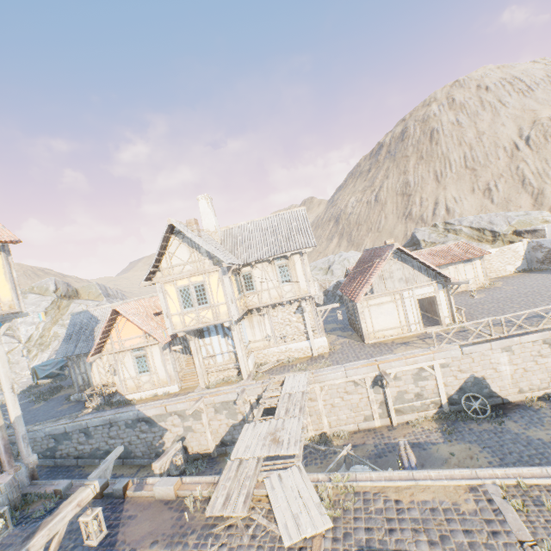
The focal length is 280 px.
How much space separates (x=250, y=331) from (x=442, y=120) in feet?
277

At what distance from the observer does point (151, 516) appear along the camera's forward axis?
8086 mm

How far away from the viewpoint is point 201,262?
601 inches

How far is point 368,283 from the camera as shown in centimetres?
1719

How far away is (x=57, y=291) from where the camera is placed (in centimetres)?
4156

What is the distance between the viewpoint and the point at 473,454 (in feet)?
38.1

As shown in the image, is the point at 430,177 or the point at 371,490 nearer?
the point at 371,490

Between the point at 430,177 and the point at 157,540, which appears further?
the point at 430,177

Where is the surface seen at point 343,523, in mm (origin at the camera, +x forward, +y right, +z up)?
(6539, 1604, -5895)

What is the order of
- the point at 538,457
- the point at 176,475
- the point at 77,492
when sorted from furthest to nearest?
the point at 176,475
the point at 538,457
the point at 77,492

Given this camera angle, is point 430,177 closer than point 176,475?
No

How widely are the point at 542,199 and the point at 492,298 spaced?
1424 inches

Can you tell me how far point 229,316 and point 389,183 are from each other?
7178 cm

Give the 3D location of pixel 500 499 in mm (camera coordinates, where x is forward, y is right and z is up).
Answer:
(6234, 5095, -5075)

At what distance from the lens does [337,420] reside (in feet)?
49.5

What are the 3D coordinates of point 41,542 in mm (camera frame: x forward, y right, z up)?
(4395, -3728, -4264)

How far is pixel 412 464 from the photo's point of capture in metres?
8.05

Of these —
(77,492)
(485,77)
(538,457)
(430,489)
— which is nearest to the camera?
(77,492)

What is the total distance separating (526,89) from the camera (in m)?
65.8

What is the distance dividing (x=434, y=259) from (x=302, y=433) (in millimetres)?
23157

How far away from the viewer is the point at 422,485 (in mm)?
7062

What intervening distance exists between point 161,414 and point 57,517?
12.2 metres

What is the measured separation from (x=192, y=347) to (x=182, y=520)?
9.64 m
